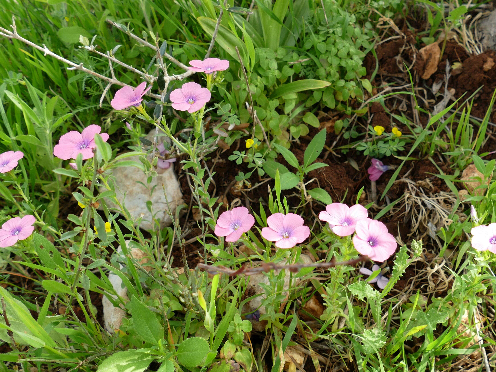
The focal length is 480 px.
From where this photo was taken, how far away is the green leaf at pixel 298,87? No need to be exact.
0.34 meters

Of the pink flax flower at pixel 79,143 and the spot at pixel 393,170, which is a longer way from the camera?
The spot at pixel 393,170

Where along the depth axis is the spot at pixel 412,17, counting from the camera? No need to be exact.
0.42 meters

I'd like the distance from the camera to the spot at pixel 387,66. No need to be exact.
0.39 meters

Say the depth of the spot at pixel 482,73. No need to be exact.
0.37 meters

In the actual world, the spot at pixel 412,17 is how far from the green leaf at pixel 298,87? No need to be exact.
0.15 meters

